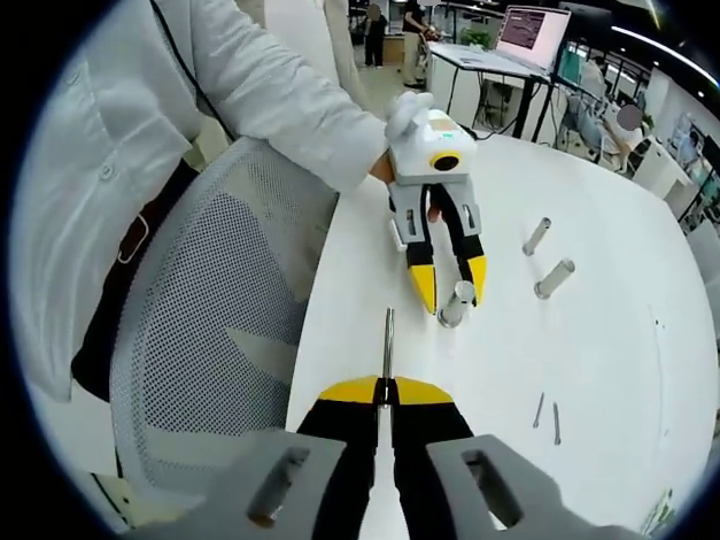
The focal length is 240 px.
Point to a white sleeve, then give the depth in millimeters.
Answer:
[279,95], 209 millimeters

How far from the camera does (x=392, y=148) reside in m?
0.208

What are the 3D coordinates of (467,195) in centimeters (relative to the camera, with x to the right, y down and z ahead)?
(10.8, -7.5, 22.1)

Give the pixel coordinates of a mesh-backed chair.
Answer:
[211, 330]

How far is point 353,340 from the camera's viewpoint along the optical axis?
246mm

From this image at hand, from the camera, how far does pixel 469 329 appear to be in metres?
0.236

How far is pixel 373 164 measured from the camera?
0.820 ft

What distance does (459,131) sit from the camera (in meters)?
0.163

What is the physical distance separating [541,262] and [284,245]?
0.345m

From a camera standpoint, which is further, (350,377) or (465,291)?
(350,377)

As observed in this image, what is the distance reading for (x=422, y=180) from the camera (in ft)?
0.699

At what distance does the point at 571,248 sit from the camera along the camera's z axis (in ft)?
0.885

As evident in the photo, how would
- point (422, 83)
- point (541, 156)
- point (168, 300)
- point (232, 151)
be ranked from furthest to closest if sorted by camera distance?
1. point (422, 83)
2. point (541, 156)
3. point (232, 151)
4. point (168, 300)

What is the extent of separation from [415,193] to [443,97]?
2.006m

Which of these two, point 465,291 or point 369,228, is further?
point 369,228

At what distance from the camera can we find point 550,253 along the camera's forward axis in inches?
10.68

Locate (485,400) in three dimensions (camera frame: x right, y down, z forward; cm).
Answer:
(12.3, 13.0, 19.3)

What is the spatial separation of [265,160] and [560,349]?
427 millimetres

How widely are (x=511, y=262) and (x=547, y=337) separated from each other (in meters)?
0.108
